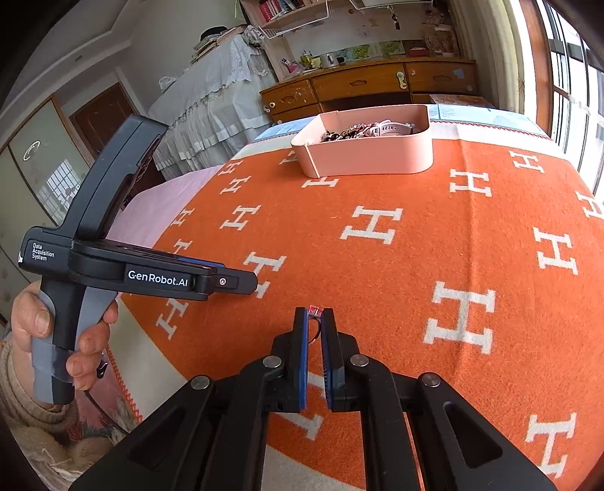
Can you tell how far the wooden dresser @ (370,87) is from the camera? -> approximately 889 millimeters
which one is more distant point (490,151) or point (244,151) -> point (244,151)
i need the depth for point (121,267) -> approximately 84 millimeters
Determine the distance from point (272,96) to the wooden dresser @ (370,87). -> approximately 585 millimeters
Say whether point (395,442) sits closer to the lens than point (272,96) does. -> yes
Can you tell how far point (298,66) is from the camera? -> approximately 1235 millimeters
